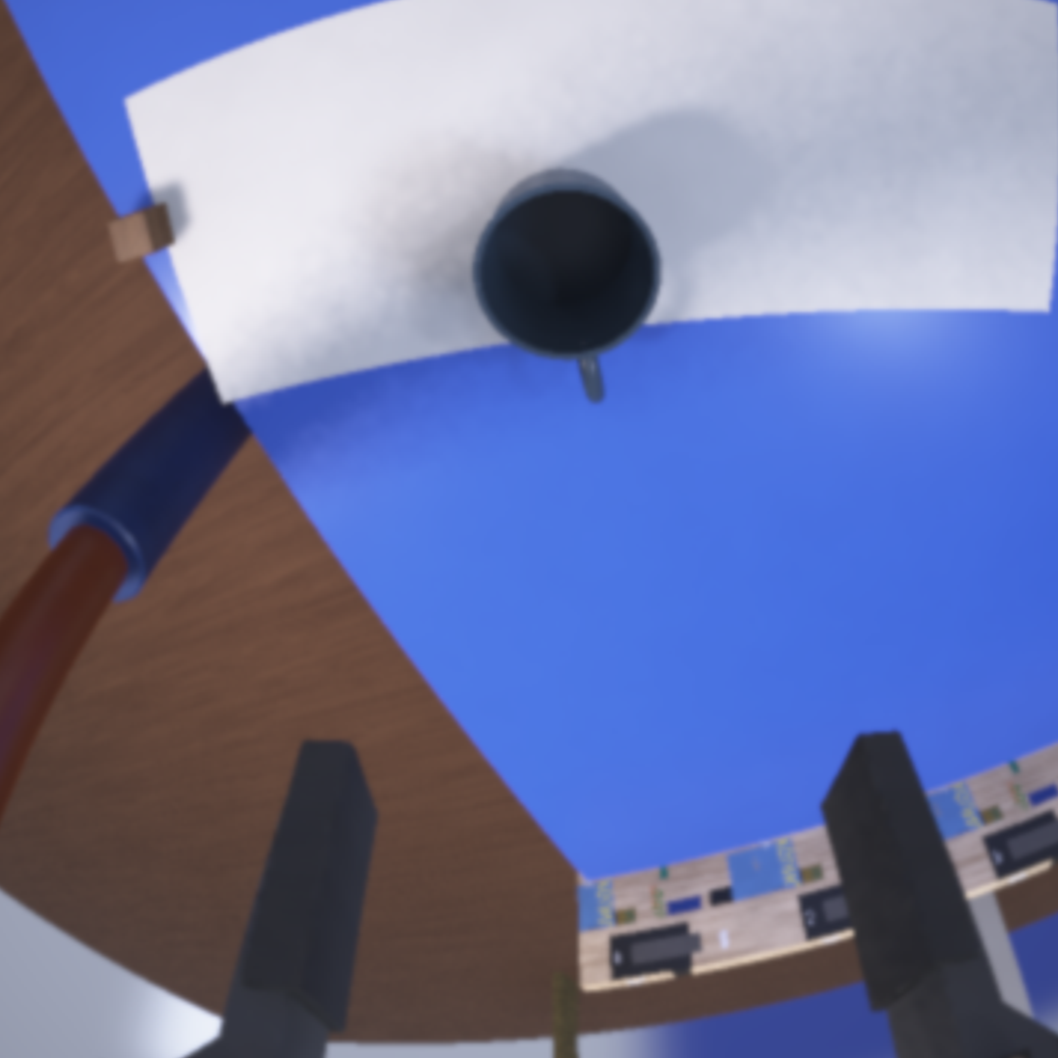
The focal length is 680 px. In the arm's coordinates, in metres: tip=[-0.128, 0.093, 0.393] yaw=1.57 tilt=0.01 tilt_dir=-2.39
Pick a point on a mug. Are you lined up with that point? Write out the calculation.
Mug: at (566, 271)
Spot straight below the gripper: (566, 292)
Error right in the picture ~ 0.000 m
Error up in the picture ~ 0.012 m
Picture right, in the arm's axes = (cos(yaw), sin(yaw)) = (cos(1.57), sin(1.57)) = (0.001, 1.000)
Picture up, in the arm's axes = (-sin(yaw), cos(yaw)) = (-1.000, 0.001)
Move = error right * picture right + error up * picture up = 0.000 * (0.001, 1.000) + 0.012 * (-1.000, 0.001) = (-0.012, 0.000) m
New position = tip + move = (-0.128, 0.093) + (-0.012, 0.000) = (-0.140, 0.093) m
Distance to move = sqrt((-0.012)**2 + 0.000**2) = 0.012 m
Lined up (within 0.02 m)? 0.012 < 0.02, so yes
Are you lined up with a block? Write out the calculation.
Block: at (141, 233)
Spot straight below the gripper: (566, 292)
Error right in the picture ~ -0.228 m
Error up in the picture ~ 0.061 m
Picture right, in the arm's axes = (cos(yaw), sin(yaw)) = (cos(1.57), sin(1.57)) = (0.001, 1.000)
Picture up, in the arm's axes = (-sin(yaw), cos(yaw)) = (-1.000, 0.001)
Move = error right * picture right + error up * picture up = -0.228 * (0.001, 1.000) + 0.061 * (-1.000, 0.001) = (-0.061, -0.228) m
New position = tip + move = (-0.128, 0.093) + (-0.061, -0.228) = (-0.189, -0.135) m
Distance to move = sqrt((-0.061)**2 + (-0.228)**2) = 0.236 m
Lined up (within 0.02 m)? 0.236 >= 0.02, so no
